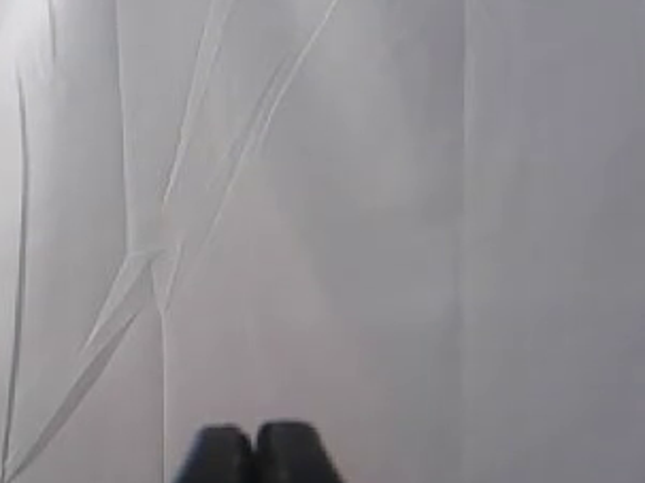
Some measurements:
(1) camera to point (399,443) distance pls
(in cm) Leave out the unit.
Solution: 84.8
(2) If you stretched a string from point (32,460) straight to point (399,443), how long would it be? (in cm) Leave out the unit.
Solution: 31.5
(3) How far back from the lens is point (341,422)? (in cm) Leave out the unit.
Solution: 85.4
